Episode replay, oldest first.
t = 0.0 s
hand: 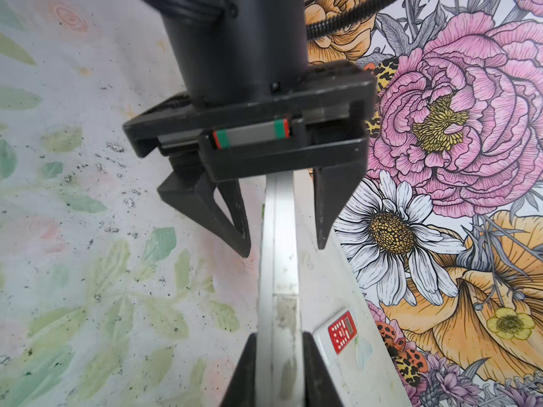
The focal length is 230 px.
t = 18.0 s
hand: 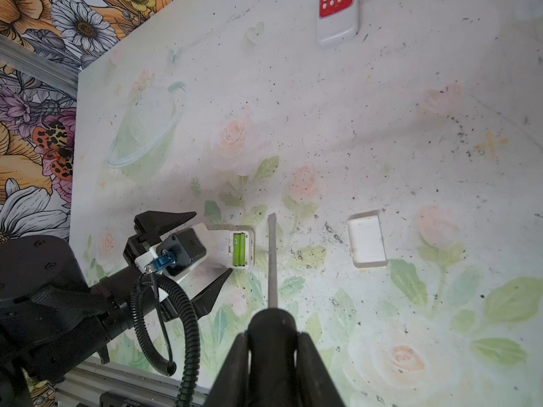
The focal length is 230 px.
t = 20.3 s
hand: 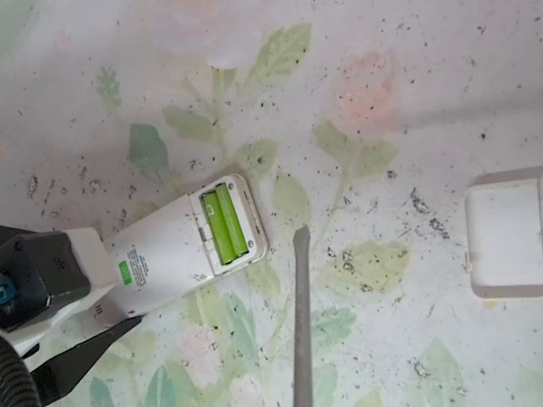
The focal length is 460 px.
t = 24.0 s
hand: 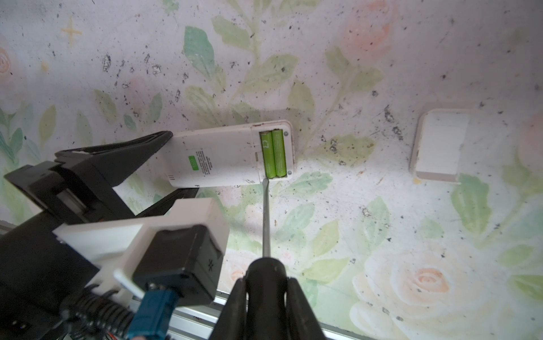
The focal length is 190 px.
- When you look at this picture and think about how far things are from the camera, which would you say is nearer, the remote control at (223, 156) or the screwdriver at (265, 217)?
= screwdriver
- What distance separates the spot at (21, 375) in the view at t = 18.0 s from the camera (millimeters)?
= 184
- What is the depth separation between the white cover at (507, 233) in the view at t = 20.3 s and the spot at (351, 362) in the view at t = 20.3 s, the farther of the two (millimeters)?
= 35
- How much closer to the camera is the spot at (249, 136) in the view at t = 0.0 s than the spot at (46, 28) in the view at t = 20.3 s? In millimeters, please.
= 310
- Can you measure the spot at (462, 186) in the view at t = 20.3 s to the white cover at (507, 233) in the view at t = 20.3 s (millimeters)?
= 32
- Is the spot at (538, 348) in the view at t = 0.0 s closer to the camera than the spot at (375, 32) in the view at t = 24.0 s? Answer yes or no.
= No
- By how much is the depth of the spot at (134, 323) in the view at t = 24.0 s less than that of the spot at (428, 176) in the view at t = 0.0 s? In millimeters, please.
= 391
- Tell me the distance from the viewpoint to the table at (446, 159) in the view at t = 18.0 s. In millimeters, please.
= 245
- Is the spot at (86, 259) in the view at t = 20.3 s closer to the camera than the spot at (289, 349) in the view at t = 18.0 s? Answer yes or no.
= No
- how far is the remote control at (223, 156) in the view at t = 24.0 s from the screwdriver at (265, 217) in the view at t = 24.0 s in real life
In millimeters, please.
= 77
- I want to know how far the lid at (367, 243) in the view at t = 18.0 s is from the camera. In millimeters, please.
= 268
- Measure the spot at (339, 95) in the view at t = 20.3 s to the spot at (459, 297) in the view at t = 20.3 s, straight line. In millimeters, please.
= 129
